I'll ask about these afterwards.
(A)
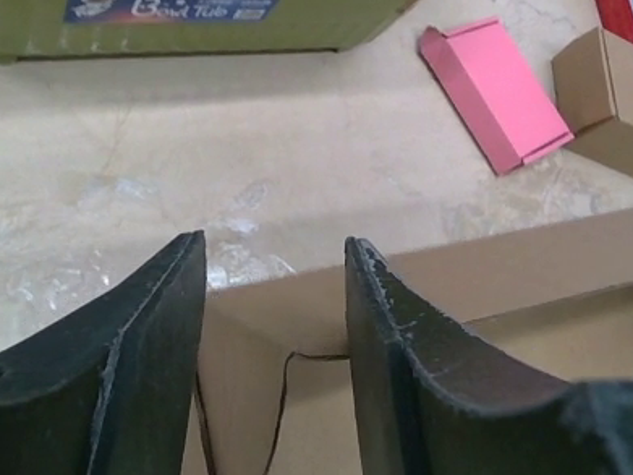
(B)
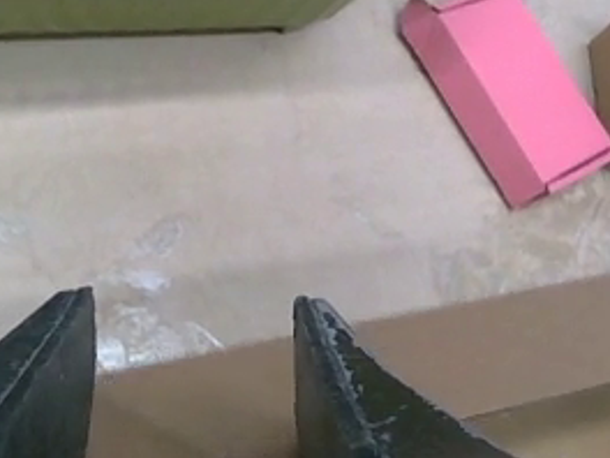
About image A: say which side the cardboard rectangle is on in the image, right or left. right
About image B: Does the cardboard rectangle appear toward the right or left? right
